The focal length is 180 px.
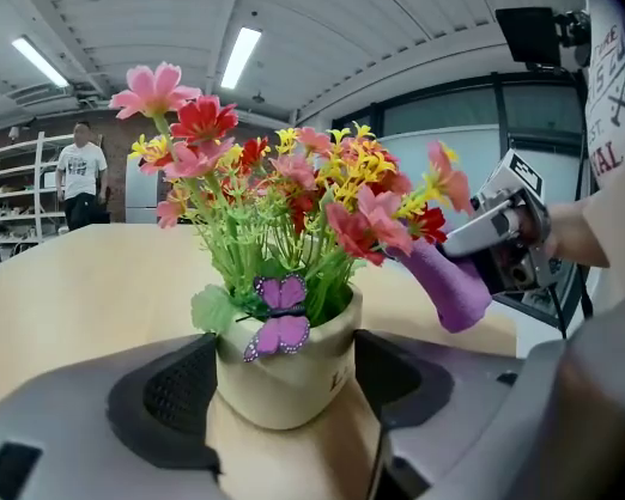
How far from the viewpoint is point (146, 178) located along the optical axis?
6.614 ft

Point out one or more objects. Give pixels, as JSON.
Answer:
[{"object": "flower pot", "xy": [286, 372]}]

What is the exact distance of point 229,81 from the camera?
5.716 feet

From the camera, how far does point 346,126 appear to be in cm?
300.3

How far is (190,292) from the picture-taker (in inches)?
9.14

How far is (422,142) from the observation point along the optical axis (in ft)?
6.39
